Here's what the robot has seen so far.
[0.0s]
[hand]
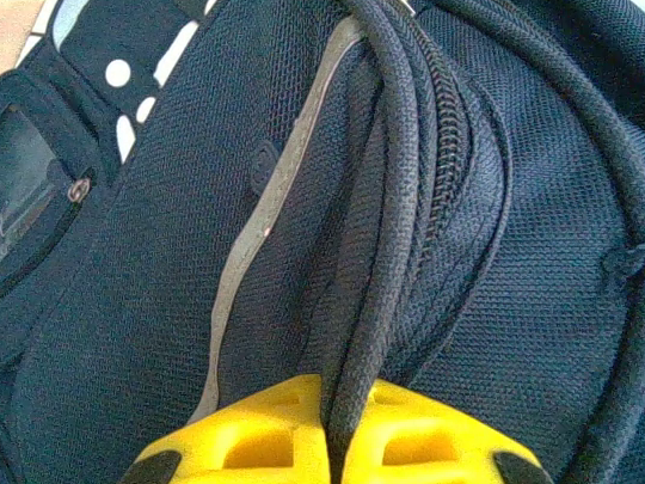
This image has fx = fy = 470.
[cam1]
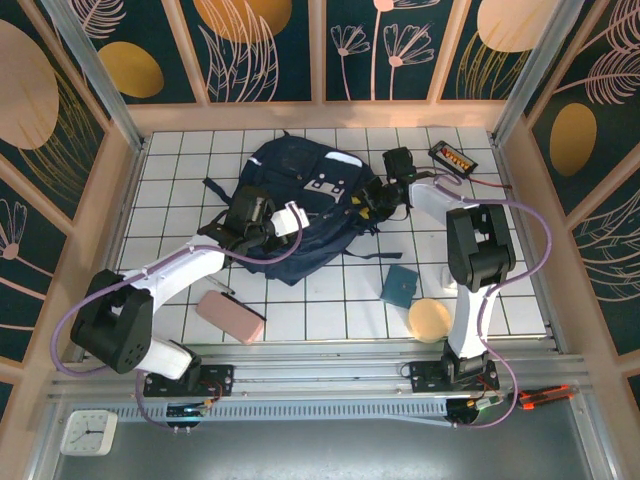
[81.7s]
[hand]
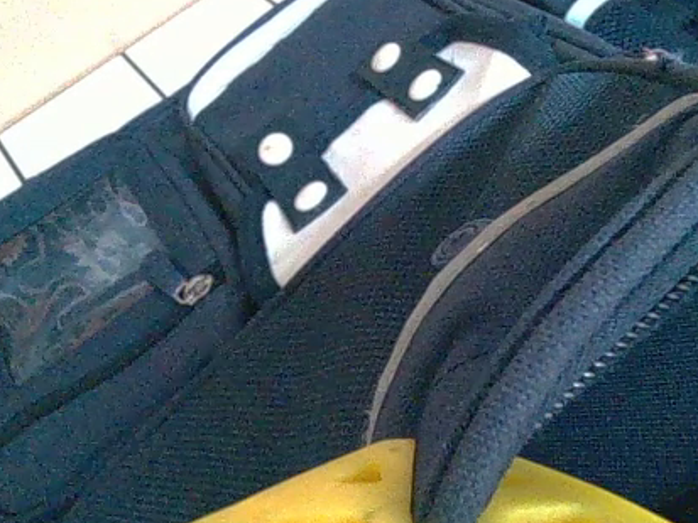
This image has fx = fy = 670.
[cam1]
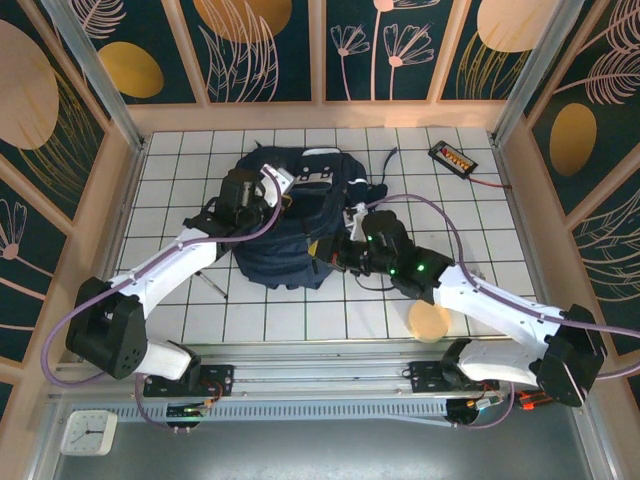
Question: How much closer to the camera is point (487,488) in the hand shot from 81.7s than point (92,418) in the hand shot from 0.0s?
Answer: 116 millimeters.

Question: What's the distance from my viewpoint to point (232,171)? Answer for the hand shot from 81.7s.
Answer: 287 millimeters.

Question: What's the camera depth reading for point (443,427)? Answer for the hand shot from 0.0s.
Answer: 72 millimeters.

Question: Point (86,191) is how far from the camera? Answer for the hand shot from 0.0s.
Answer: 259 millimeters.

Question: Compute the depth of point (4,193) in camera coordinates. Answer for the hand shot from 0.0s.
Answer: 288 millimeters.

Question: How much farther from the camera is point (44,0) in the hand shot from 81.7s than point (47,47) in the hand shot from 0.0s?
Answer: 126 millimeters.

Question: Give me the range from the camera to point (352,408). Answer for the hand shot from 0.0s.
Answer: 76 millimeters.

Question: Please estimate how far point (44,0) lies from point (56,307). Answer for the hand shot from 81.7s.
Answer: 237 millimeters.

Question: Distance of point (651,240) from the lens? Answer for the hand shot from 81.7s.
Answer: 70 millimeters.

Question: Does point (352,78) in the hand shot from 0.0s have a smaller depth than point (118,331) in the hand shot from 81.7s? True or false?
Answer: True.

